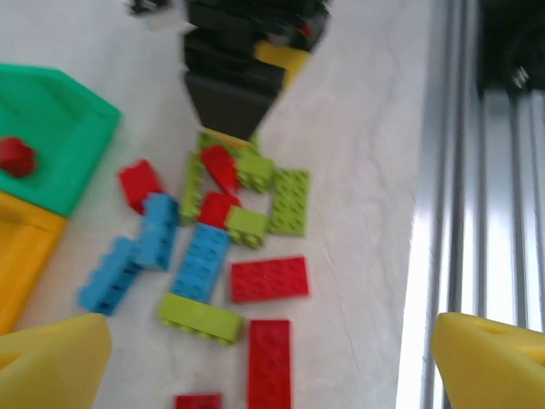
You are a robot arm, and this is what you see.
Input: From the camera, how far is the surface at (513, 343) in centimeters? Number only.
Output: 7.1
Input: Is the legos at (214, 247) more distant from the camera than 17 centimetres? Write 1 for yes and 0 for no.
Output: 1
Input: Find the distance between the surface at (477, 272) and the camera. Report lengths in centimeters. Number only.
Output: 27.7
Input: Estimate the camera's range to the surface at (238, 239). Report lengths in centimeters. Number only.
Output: 28.7
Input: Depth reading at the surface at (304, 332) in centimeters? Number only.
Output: 26.9
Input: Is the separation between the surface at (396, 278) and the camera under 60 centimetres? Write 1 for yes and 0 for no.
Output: 1
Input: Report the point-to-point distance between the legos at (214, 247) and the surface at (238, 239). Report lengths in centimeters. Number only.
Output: 2.1
